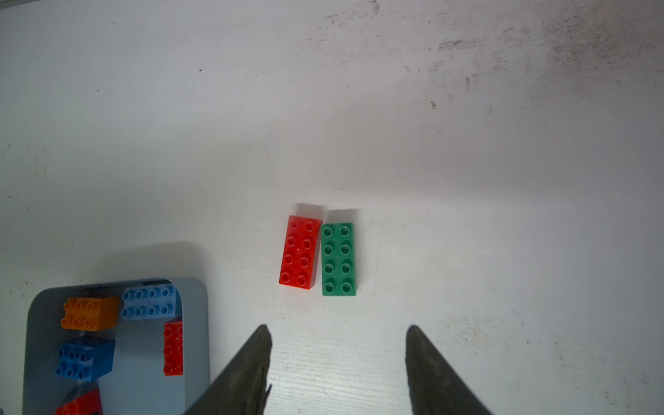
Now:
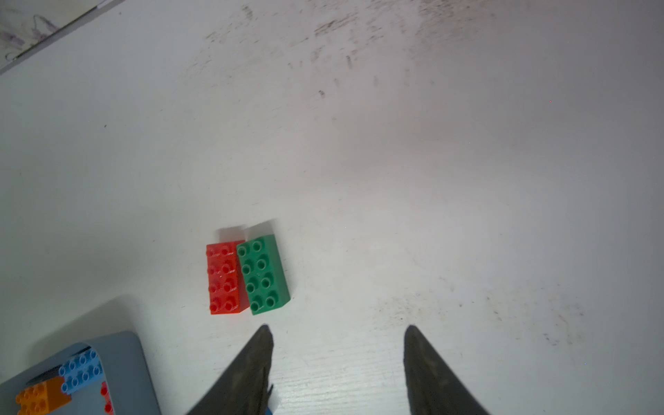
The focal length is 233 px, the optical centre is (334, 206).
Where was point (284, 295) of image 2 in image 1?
[355, 285]
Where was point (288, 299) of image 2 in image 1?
[356, 290]
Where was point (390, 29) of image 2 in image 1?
[515, 65]
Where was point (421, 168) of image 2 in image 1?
[517, 204]
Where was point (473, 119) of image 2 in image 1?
[578, 172]
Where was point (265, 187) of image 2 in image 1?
[355, 177]
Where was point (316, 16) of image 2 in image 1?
[443, 31]
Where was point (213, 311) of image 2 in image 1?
[283, 281]
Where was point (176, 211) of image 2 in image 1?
[257, 173]
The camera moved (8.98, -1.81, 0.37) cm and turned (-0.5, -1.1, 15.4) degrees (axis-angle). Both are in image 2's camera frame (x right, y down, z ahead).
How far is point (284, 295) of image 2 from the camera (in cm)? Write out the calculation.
Same point in image 1: (355, 285)
Lens distortion: small
With the camera's turn undone = (355, 285) rotated by (0.5, 1.1, -15.4) degrees = (379, 274)
Shift in x = 379 − 284 = 95 px
Pixels from centre = 379 − 334 = 45 px
Depth = (focal length × move right − pixels from centre × move ahead) ÷ shift = (233 × 8.98 − 45 × 0.37) ÷ 95 = (2092.34 − 16.65) ÷ 95 = 2075.69 ÷ 95 = 21.8 cm
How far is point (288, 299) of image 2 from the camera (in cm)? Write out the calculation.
Same point in image 1: (356, 290)
Lens distortion: small
With the camera's turn undone = (356, 290) rotated by (0.5, 1.1, -15.4) degrees = (382, 279)
Shift in x = 382 − 288 = 94 px
Pixels from centre = 382 − 334 = 48 px
Depth = (focal length × move right − pixels from centre × move ahead) ÷ shift = (233 × 8.98 − 48 × 0.37) ÷ 94 = (2092.34 − 17.76) ÷ 94 = 2074.58 ÷ 94 = 22.1 cm
